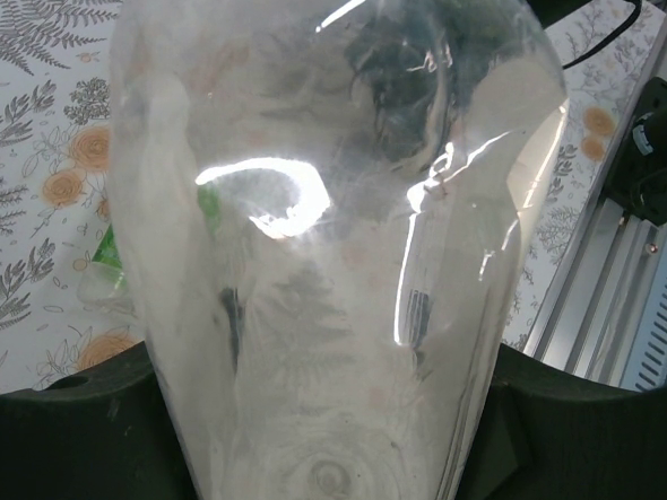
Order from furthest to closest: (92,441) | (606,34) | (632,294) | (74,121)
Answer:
(606,34), (632,294), (74,121), (92,441)

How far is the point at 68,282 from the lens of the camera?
309 millimetres

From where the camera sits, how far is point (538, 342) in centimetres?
38.2

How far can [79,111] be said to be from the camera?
0.35m

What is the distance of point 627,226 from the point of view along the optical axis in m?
0.45

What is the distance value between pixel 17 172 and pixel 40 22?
149mm

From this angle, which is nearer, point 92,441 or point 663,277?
point 92,441

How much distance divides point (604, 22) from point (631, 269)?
1.108ft

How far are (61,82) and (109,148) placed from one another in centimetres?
7.8

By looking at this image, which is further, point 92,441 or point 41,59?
point 41,59

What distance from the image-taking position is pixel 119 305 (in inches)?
12.29

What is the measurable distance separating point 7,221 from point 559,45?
0.59 metres

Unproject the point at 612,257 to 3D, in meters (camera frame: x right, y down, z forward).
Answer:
(0.270, 0.008, 0.433)

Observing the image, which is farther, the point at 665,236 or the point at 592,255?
the point at 665,236

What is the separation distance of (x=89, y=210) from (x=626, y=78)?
1.967 feet

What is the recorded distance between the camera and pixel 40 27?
1.222 feet

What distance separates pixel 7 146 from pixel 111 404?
36.3 centimetres

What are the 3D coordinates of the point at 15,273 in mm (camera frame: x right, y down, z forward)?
(-224, 17, 303)

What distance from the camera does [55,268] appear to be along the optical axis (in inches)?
12.22

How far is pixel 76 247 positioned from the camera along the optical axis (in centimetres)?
31.8

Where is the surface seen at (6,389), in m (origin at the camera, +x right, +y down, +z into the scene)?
(-0.211, 0.091, 0.278)

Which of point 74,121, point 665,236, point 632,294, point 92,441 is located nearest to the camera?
point 92,441

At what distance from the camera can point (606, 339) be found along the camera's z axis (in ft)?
1.31
